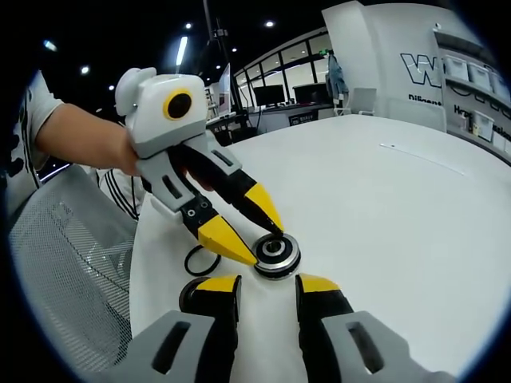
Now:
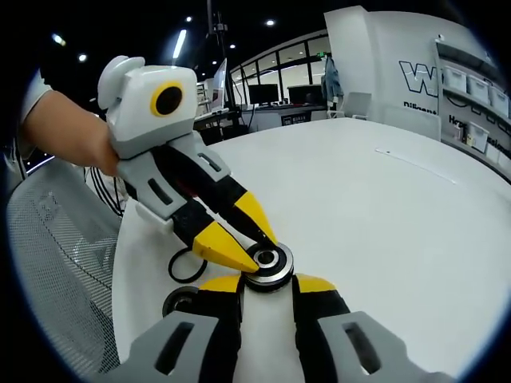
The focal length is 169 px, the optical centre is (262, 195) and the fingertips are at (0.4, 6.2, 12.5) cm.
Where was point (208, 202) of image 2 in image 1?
[222, 193]
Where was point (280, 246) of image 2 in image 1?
[287, 237]
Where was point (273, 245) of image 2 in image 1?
[280, 233]
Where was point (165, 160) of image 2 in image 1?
[179, 158]
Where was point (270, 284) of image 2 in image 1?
[277, 271]
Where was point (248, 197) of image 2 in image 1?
[258, 188]
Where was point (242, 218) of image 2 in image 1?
[252, 207]
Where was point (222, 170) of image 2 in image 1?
[234, 164]
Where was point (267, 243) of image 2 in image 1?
[275, 231]
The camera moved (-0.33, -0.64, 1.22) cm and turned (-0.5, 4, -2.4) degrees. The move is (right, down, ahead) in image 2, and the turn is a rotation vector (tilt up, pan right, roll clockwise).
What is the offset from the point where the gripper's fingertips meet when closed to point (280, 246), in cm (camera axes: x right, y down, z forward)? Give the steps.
Match in image 1: (287, 237)
Lens distortion: too large to triangulate
Depth ≈ 13.2 cm
Right of the camera = (x - centre x) × depth / focal length = (280 - 262) × 13.2 / 169 = 1.4 cm
Down from the camera = (y - centre y) × depth / focal length = (246 - 195) × 13.2 / 169 = 4.0 cm
Offset = (right, down, depth) - fingertips = (1.4, 4.0, 13.2) - (0.4, 6.2, 12.5) = (1.0, -2.2, 0.7) cm
If I closed now, would that point be between the fingertips? no
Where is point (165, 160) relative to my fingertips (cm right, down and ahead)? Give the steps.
Match in image 1: (179, 158)
Lens distortion: too large to triangulate
Depth ≈ 13.6 cm
Right of the camera ≈ -9.0 cm
Down from the camera ≈ -3.2 cm
Offset = (right, down, depth) - fingertips = (-9.0, -3.2, 13.6) - (0.4, 6.2, 12.5) = (-9.4, -9.4, 1.1) cm
If I closed now, would that point be between the fingertips? no
